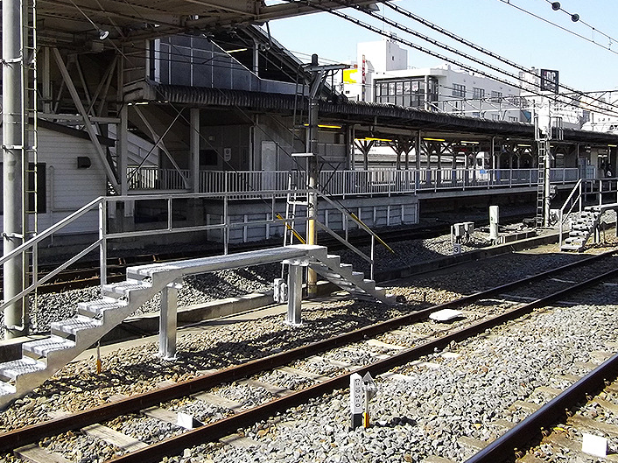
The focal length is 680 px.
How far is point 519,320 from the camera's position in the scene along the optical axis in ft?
39.8

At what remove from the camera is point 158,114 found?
24.7m

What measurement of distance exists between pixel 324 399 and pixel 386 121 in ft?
66.4

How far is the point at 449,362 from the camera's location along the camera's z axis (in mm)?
9422

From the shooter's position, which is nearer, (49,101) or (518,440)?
(518,440)

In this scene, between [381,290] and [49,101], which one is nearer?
[381,290]

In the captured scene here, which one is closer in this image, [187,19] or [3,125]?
[3,125]

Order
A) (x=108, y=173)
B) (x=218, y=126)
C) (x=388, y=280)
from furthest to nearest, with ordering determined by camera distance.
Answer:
(x=218, y=126), (x=108, y=173), (x=388, y=280)

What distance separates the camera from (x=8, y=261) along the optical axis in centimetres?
945

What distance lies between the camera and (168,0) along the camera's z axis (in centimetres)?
1609

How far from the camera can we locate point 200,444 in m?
6.63

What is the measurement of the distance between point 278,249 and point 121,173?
10.5m

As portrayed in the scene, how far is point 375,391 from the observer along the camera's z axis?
750cm

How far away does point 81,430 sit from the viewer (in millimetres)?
6939

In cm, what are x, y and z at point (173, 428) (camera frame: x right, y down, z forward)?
(-136, 197, 697)

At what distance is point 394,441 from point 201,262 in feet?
14.9

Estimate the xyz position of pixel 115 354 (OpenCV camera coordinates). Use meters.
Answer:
(-2.69, 1.71, 9.63)

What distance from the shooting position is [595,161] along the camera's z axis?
1975 inches

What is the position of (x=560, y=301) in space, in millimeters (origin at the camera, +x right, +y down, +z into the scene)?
(5036, 1396, 13803)

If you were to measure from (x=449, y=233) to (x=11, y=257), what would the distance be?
57.5 feet

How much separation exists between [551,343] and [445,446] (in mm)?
4496

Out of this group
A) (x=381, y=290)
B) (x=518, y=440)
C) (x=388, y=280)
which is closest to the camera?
(x=518, y=440)

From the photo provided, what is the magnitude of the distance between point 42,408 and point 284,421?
264cm
